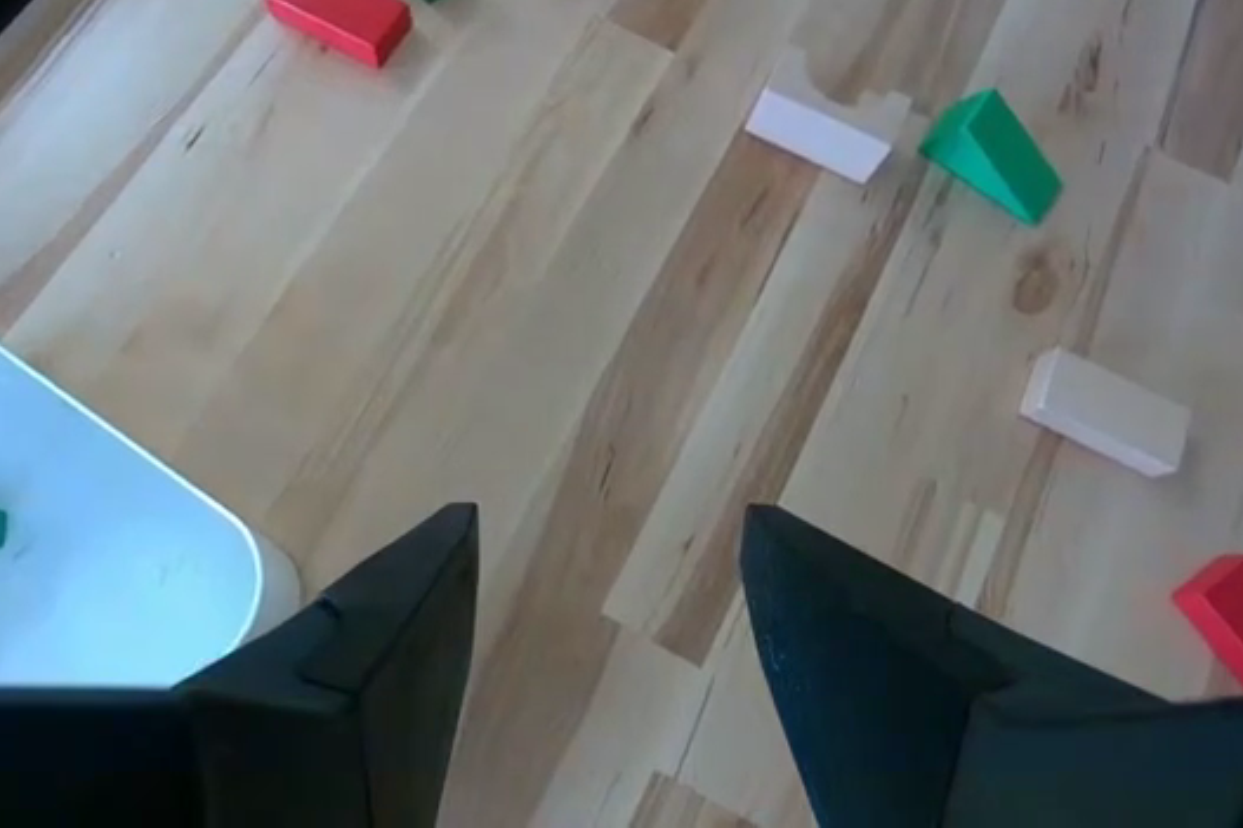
A grasp on the green block at (980, 145) requires a jaw opening of about 3.3 centimeters.
The longest measurement of the green block at (980, 145) is around 6.5 centimeters.
Side to side, the width of the plain wooden block at (1083, 402) is about 3.2 centimeters.
The image puts the plain wooden block at (1083, 402) at a depth of 31.5 centimeters.
Looking through the camera, the red block at (362, 27) is about 34.5 centimeters away.
